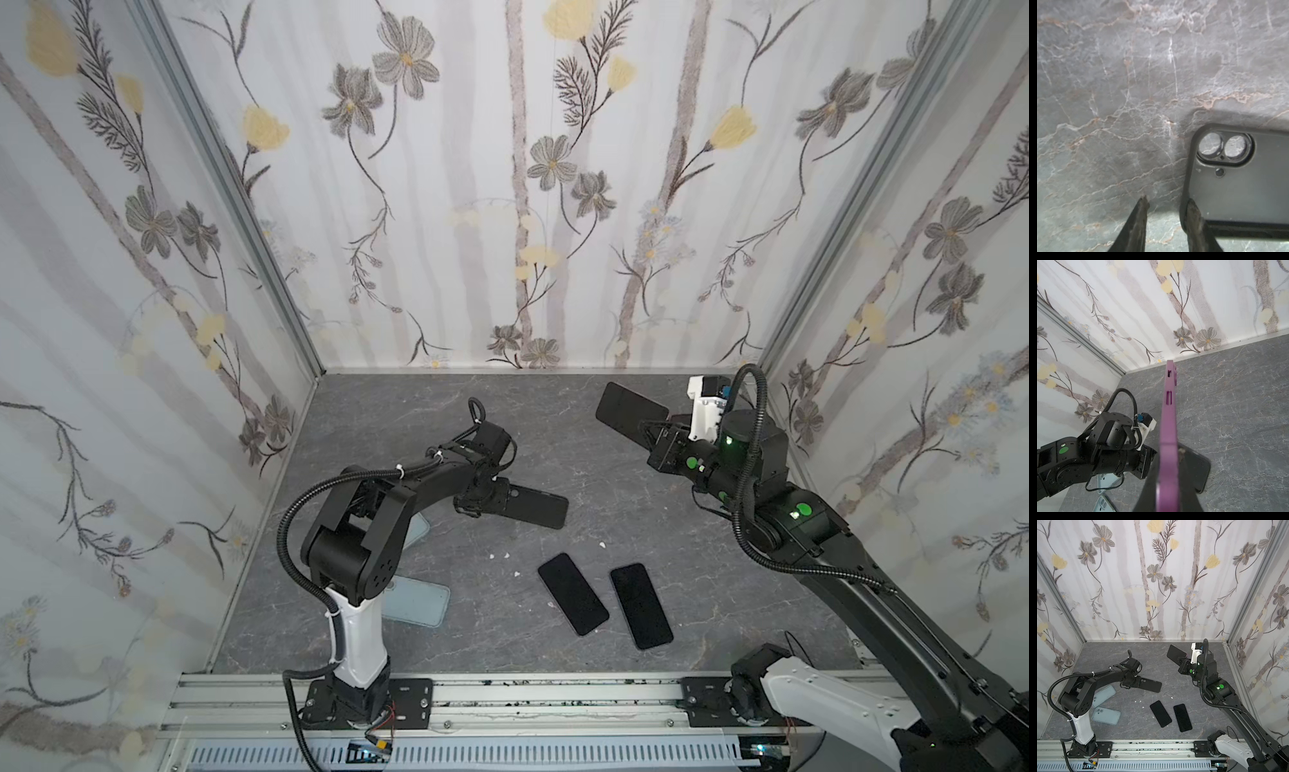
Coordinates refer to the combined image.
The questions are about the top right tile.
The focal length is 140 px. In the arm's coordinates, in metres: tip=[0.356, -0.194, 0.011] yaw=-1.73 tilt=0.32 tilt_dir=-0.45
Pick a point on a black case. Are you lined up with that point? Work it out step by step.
Black case: pixel (1275, 180)
Going straight down, the gripper lands at: (1162, 200)
Error right in the image ≈ 0.078 m
Error up in the image ≈ 0.013 m
Image right, in the arm's axes = (cos(yaw), sin(yaw)) = (cos(-1.73), sin(-1.73)) = (-0.159, -0.987)
Image up, in the arm's axes = (-sin(yaw), cos(yaw)) = (0.987, -0.159)
Move = error right × image right + error up × image up = 0.078 × (-0.159, -0.987) + 0.013 × (0.987, -0.159) = (0.000, -0.079) m
New position = tip + move = (0.356, -0.194) + (0.000, -0.079) = (0.356, -0.273) m
Distance to move = √(0.000² + (-0.079)²) = 0.079 m
Lined up (within 0.02 m)? 0.079 ≥ 0.02, so no
